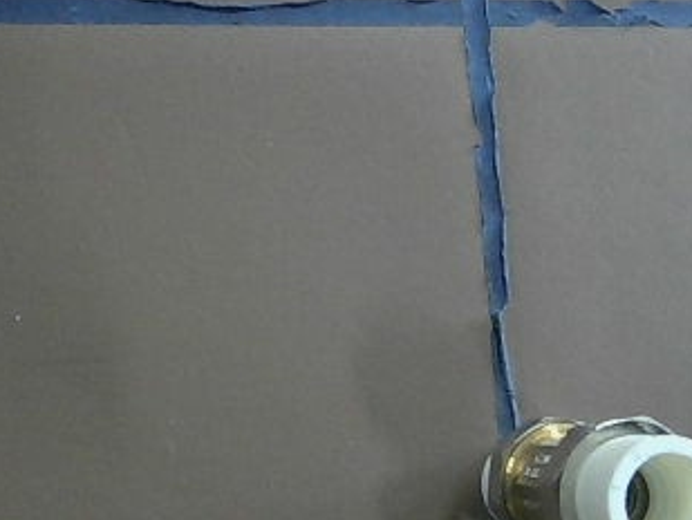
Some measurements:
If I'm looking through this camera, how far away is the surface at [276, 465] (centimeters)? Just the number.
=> 32.6
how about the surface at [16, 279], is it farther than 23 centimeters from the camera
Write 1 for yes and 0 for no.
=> 1
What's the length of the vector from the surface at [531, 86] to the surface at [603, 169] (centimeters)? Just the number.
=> 3.8
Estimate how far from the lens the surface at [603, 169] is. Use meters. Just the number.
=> 0.362
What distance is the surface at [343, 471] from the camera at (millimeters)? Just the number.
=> 329
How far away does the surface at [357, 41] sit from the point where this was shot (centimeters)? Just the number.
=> 35.5
